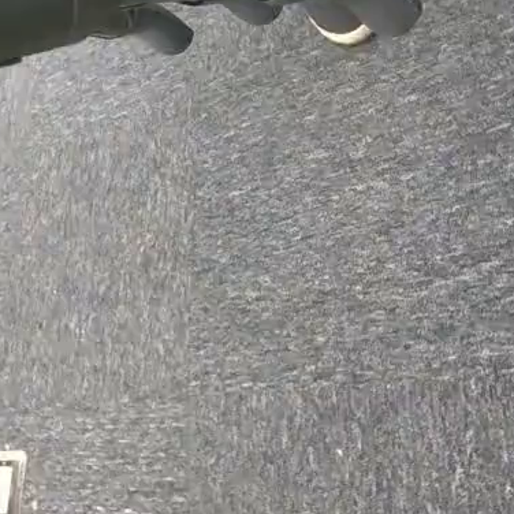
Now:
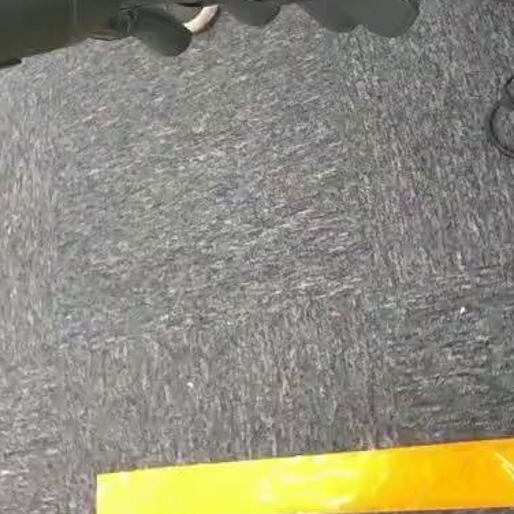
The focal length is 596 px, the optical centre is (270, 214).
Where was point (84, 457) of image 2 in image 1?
[213, 512]
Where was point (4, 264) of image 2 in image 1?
[135, 285]
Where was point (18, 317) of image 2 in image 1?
[148, 344]
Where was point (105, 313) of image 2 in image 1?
[243, 354]
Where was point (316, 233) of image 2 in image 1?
[504, 291]
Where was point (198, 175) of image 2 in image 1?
[356, 208]
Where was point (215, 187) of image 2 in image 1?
[375, 224]
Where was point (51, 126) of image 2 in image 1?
[189, 140]
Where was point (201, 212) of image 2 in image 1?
[358, 251]
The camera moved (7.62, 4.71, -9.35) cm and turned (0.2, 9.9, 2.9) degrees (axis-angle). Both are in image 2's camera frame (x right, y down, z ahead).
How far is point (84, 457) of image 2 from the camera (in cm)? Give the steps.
In image 1: (213, 512)
Lens distortion: small
Corrected for the turn = (213, 512) rotated by (-0.2, -9.9, -2.9) degrees = (122, 529)
Disparity in y = 529 - 457 = 72 px
Pixels from centre = 529 - 214 = 315 px
Depth = (focal length * move down - pixels from centre * move ahead) / disparity = (596 * 4.71 - 315 * (-9.35)) / 72 = (2807.16 - (-2945.25)) / 72 = 5752.41 / 72 = 79.9 cm
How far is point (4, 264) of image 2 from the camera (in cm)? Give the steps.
In image 1: (135, 285)
Lens distortion: small
Corrected for the turn = (135, 285) rotated by (-0.2, -9.9, -2.9) degrees = (25, 301)
Disparity in y = 301 - 264 = 37 px
Pixels from centre = 301 - 214 = 87 px
Depth = (focal length * move down - pixels from centre * move ahead) / disparity = (596 * 4.71 - 87 * (-9.35)) / 37 = (2807.16 - (-813.45)) / 37 = 3620.61 / 37 = 97.9 cm
